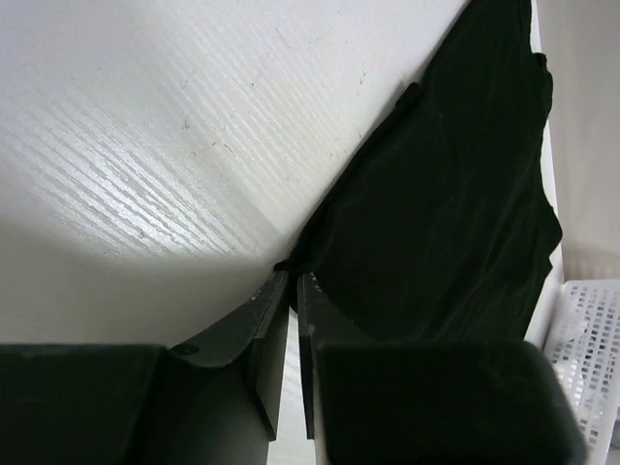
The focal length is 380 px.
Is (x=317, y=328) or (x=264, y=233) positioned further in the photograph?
(x=264, y=233)

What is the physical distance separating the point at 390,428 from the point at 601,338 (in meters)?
0.723

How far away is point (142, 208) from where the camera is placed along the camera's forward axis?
109 mm

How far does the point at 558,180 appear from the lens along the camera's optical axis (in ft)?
1.732

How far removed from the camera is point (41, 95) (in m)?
0.087

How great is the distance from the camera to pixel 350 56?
0.162m

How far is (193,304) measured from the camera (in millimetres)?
126

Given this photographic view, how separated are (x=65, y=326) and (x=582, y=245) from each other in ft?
2.449

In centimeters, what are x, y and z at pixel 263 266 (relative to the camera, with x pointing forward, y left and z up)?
(14.6, 1.5, -1.1)

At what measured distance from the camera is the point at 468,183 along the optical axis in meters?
0.266

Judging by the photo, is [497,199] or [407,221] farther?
[497,199]

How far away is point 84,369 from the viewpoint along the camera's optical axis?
3.3 cm

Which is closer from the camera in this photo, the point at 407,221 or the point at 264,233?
the point at 264,233

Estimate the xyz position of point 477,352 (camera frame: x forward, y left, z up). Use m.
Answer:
(0.033, -0.015, -0.010)

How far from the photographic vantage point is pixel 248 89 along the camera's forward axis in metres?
0.128

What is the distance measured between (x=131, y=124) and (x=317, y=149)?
0.249 ft
